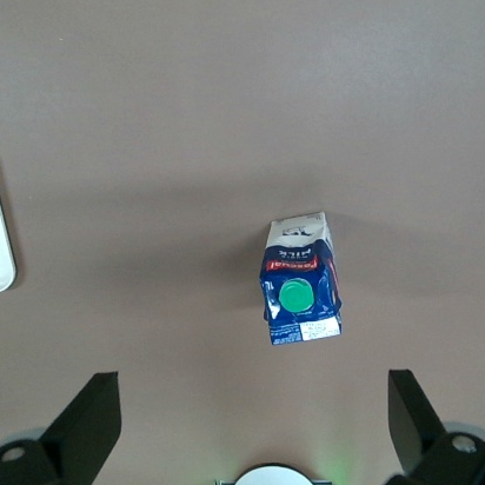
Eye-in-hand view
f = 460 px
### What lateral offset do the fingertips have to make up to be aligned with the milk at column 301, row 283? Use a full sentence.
The TCP must translate sideways to align with the milk at column 301, row 283, by 1.2 inches right.

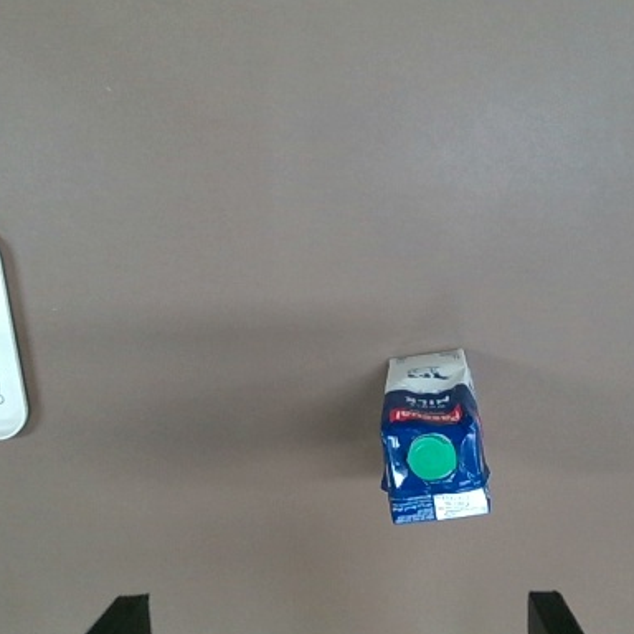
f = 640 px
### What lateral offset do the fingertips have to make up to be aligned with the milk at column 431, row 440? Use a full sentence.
The TCP must translate sideways to align with the milk at column 431, row 440, by 1.9 inches right.

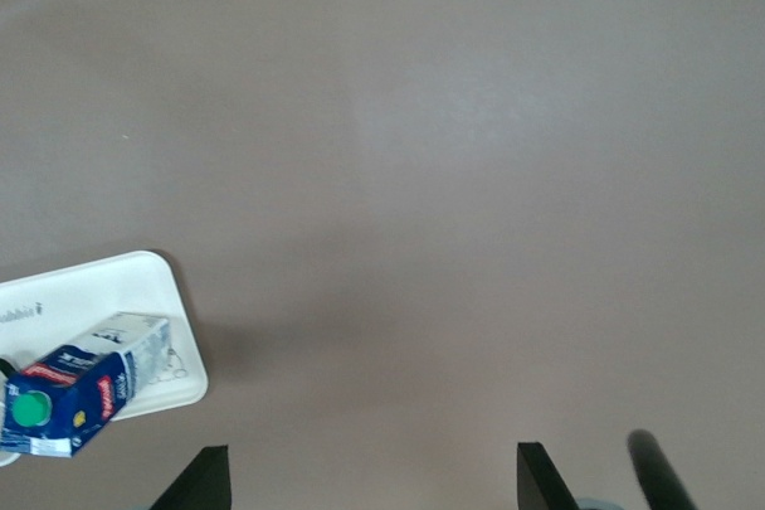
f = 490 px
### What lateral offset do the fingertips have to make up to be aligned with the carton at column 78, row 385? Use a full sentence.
The TCP must translate sideways to align with the carton at column 78, row 385, by 12.2 inches left.

